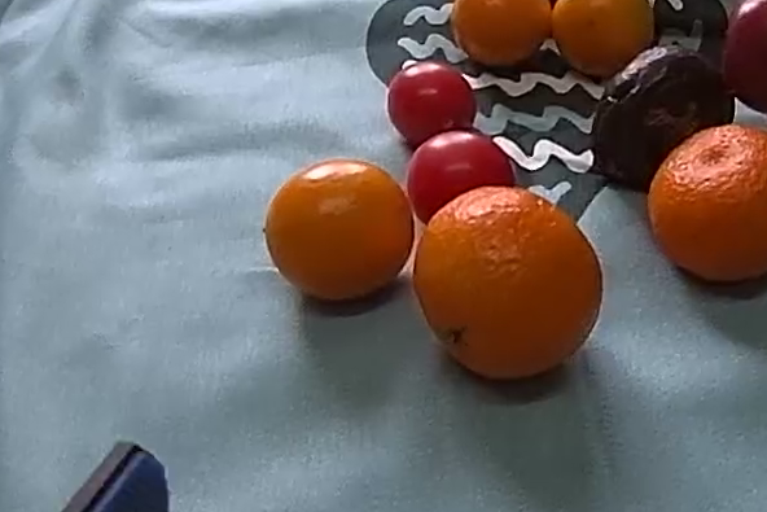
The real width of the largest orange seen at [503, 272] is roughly 4.0 cm.
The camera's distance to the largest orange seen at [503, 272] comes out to 17.1 cm.
